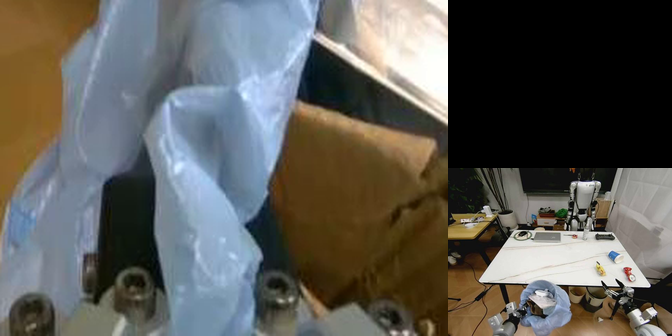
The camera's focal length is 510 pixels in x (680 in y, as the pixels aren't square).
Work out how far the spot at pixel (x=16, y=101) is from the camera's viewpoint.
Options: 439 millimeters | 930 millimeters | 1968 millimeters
930 millimeters
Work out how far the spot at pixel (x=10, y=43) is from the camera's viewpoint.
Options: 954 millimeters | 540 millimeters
954 millimeters
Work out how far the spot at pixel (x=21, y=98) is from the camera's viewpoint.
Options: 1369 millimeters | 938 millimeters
938 millimeters
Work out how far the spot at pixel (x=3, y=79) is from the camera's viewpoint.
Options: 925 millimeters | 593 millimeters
925 millimeters
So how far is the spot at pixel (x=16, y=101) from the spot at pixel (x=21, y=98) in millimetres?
11 millimeters.
